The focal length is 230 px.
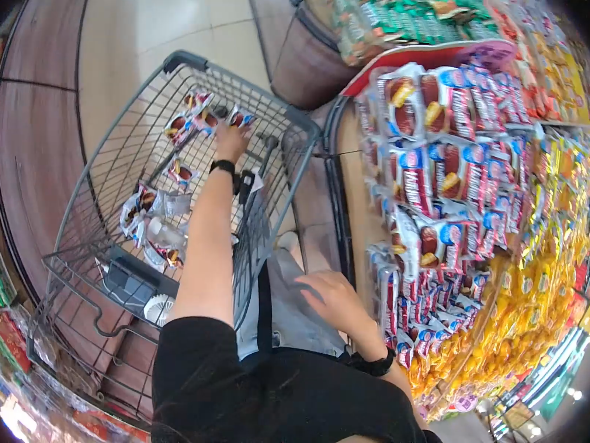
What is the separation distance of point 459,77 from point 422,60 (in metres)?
0.093

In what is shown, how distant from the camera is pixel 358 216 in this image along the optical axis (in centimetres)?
47.3

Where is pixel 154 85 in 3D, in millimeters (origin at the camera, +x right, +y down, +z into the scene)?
(-302, -298, 356)

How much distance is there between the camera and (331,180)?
452mm

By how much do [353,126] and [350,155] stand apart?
2.26 inches

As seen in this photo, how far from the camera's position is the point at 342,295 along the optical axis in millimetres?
323

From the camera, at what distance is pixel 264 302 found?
0.514 m

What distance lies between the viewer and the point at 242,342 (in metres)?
0.424

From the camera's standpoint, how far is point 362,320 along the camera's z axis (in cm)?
31.7

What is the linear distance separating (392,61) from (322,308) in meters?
0.376

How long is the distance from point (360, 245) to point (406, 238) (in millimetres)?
234

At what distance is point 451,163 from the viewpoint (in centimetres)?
23.6

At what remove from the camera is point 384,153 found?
30.4 centimetres

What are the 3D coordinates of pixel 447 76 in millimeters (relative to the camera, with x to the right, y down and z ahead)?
(174, -163, 173)

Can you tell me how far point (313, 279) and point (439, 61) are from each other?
1.292ft

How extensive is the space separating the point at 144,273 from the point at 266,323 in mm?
303

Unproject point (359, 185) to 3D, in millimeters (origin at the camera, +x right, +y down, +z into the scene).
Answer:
(131, -72, 446)

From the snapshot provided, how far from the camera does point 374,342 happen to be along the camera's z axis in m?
0.309
